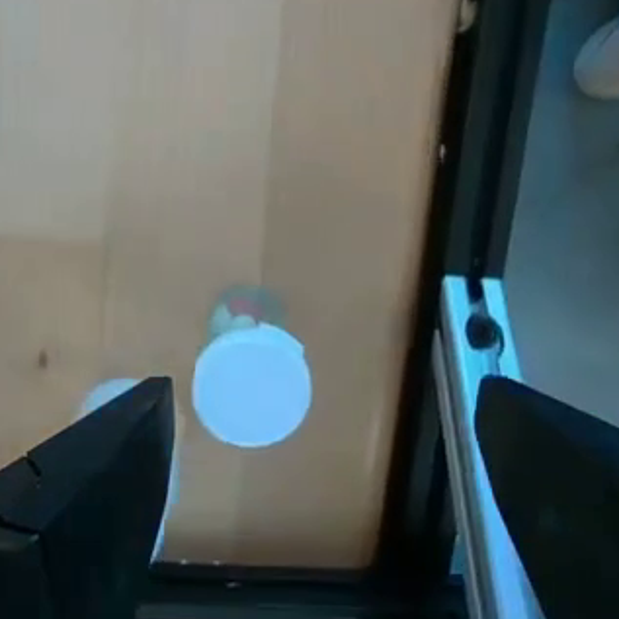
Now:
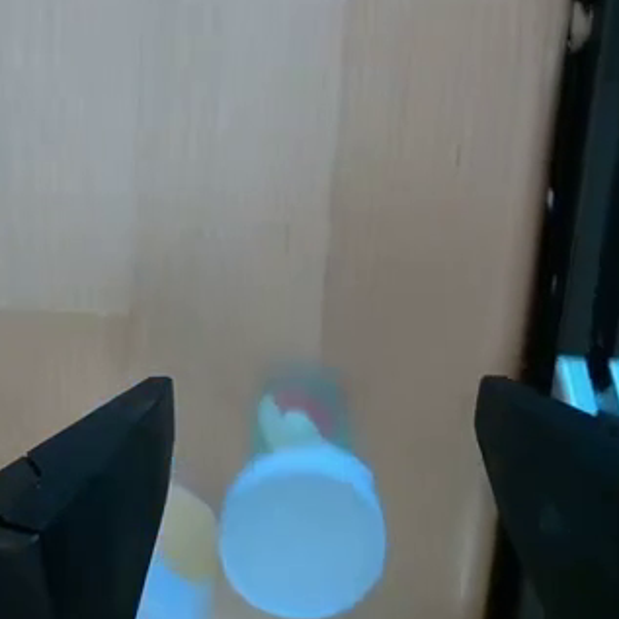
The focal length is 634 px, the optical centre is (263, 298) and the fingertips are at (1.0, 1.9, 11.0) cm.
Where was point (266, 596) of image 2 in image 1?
[225, 429]
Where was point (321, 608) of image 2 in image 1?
[264, 439]
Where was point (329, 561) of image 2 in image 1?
[270, 404]
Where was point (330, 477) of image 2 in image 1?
[271, 347]
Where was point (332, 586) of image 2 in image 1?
[273, 420]
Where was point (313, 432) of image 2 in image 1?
[257, 323]
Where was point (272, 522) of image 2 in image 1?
[230, 378]
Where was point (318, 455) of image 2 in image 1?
[262, 333]
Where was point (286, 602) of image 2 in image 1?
[239, 433]
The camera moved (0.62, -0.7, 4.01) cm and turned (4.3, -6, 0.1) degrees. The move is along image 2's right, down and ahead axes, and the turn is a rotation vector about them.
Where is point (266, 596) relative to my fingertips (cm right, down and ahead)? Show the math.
Same point in image 1: (225, 429)
Lens distortion: small
Without the rotation = (225, 429) rotated by (-4.3, 6, -0.1) degrees = (292, 479)
Disparity in y = 479 - 596 = -117 px
Pixels from centre = 479 - 298 = 181 px
Depth = (focal length * move down - pixels from centre * move ahead) / disparity = (634 * (-0.7) - 181 * 4.01) / (-117) = (-443.8 - 725.81) / (-117) = -1169.61 / (-117) = 10.0 cm
Right of the camera = (x - centre x) * depth / focal length = (266 - 263) * 10.0 / 634 = 0.0 cm
Down from the camera = (y - centre y) * depth / focal length = (596 - 298) * 10.0 / 634 = 4.7 cm
From the fingertips = (right, down, depth) - fingertips = (0.0, 4.7, 10.0) - (1.0, 1.9, 11.0) = (-1.0, 2.8, -1.0) cm
Between the fingers? no
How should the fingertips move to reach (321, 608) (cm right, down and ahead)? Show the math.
Same point in image 1: (264, 439)
Lens distortion: small
Without the rotation = (264, 439) rotated by (-4.3, 6, -0.1) degrees = (332, 491)
Disparity in y = 491 - 608 = -117 px
Pixels from centre = 491 - 298 = 193 px
Depth = (focal length * move down - pixels from centre * move ahead) / disparity = (634 * (-0.7) - 193 * 4.01) / (-117) = (-443.8 - 773.93) / (-117) = -1217.73 / (-117) = 10.4 cm
Right of the camera = (x - centre x) * depth / focal length = (321 - 263) * 10.4 / 634 = 1.0 cm
Down from the camera = (y - centre y) * depth / focal length = (608 - 298) * 10.4 / 634 = 5.1 cm
From the fingertips = (right, down, depth) - fingertips = (1.0, 5.1, 10.4) - (1.0, 1.9, 11.0) = (0.0, 3.2, -0.6) cm
Between the fingers? no
